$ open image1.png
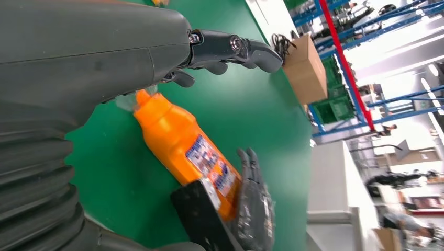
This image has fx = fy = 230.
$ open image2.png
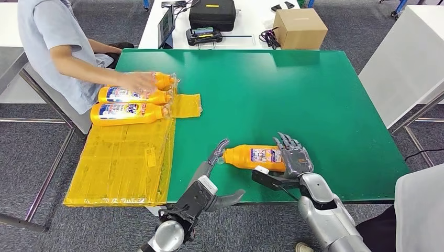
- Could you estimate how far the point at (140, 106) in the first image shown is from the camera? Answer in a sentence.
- The scene depth at the point at (140, 106) in the first image shown is 29.0 centimetres.
